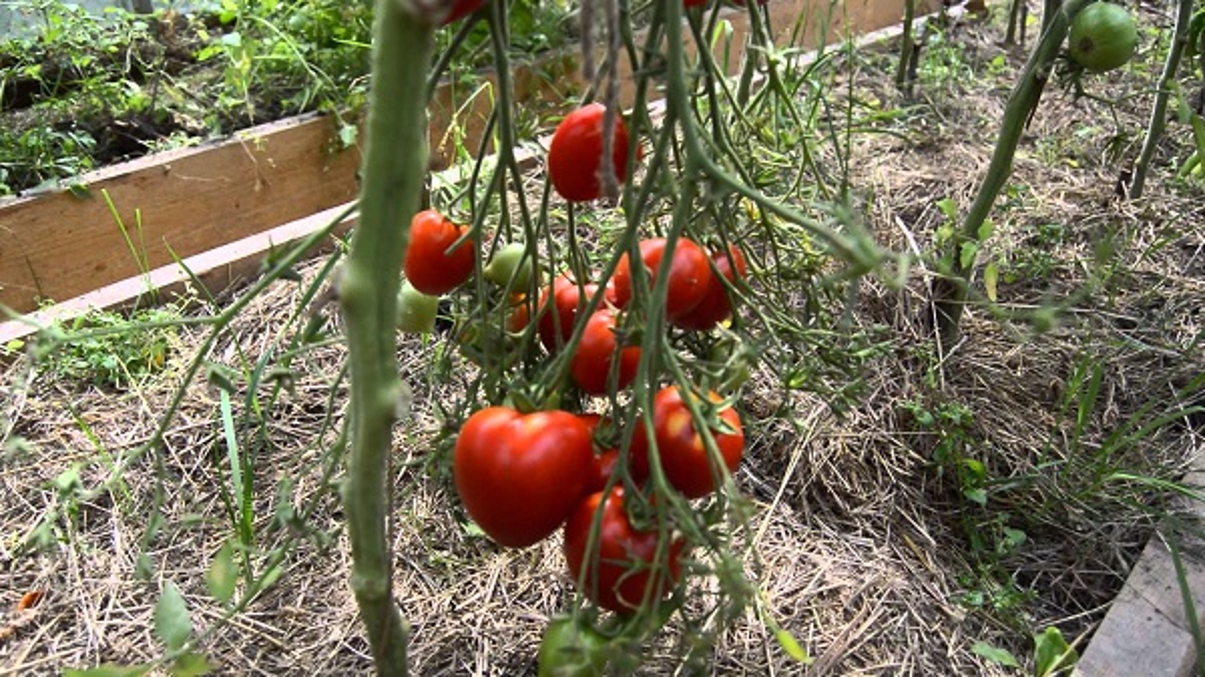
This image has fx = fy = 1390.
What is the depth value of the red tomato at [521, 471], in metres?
0.71 m
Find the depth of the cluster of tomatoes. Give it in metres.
0.77 m
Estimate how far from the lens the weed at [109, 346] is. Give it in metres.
1.30 m
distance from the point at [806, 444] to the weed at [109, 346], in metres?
0.65 m
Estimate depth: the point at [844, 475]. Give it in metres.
1.23 m
